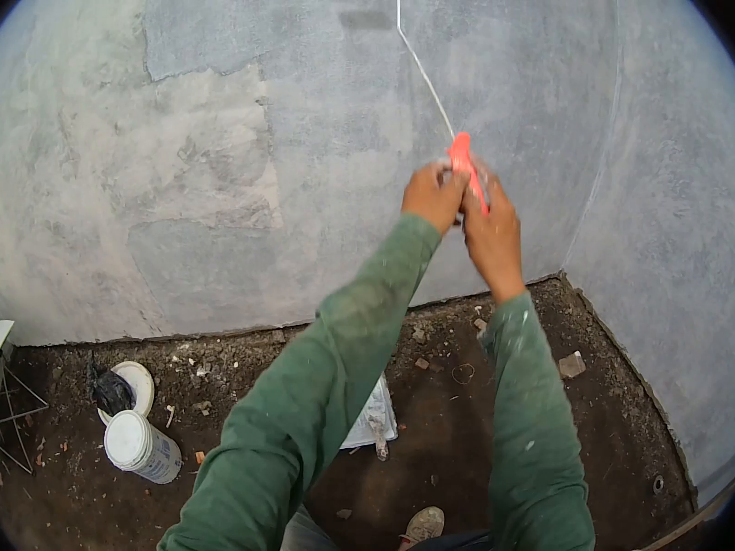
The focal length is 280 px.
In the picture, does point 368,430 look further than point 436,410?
No

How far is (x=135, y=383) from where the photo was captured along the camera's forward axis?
724mm

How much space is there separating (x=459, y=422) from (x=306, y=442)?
0.768 m

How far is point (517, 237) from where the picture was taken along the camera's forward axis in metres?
0.294

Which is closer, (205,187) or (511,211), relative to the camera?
(511,211)

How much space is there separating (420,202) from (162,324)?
0.969 m

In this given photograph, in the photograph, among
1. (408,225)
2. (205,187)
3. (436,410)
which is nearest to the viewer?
(408,225)

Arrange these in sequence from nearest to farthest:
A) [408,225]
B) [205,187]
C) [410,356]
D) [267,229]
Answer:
1. [408,225]
2. [205,187]
3. [267,229]
4. [410,356]

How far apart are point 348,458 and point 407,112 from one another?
3.141 ft

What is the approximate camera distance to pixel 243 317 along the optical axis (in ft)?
2.929

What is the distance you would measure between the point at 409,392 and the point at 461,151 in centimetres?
78.1

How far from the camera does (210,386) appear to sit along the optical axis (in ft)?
2.635

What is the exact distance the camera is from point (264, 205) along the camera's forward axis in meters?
0.680

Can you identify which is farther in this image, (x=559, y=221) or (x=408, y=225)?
(x=559, y=221)

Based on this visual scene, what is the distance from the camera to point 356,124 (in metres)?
0.608

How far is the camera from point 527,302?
0.880 feet

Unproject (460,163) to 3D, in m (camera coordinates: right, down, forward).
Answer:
(0.119, -0.142, 0.328)

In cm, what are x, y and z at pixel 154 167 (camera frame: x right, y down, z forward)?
(-51.5, -26.7, 50.8)

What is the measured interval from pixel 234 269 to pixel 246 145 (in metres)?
0.370

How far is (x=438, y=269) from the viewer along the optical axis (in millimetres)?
1084

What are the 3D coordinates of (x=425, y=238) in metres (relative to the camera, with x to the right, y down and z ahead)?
(0.058, -0.037, 0.277)

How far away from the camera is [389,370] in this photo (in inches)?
36.79

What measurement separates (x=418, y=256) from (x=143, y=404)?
1018mm
